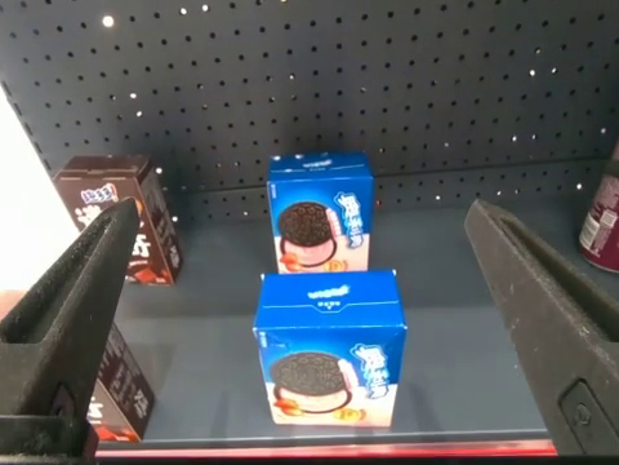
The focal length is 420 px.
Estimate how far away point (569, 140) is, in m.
0.50
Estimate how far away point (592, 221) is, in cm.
44.0
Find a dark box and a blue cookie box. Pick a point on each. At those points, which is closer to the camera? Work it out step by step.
Dark box: pixel (98, 180), depth ≈ 42.5 cm
Blue cookie box: pixel (330, 314), depth ≈ 26.4 cm
Depths: 26.4 < 42.5
Answer: blue cookie box
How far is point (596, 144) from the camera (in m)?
0.50
